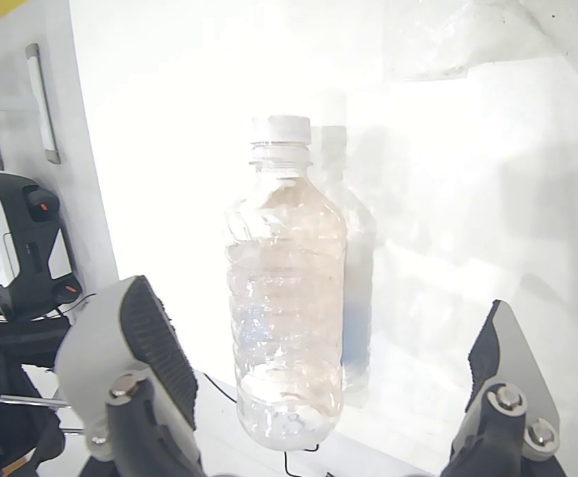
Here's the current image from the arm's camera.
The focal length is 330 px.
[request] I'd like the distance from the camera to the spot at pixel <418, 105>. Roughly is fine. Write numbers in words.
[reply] Six inches.
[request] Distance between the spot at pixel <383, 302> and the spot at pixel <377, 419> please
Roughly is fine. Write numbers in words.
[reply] Three inches.
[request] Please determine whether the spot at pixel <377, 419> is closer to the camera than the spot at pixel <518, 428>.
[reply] No.
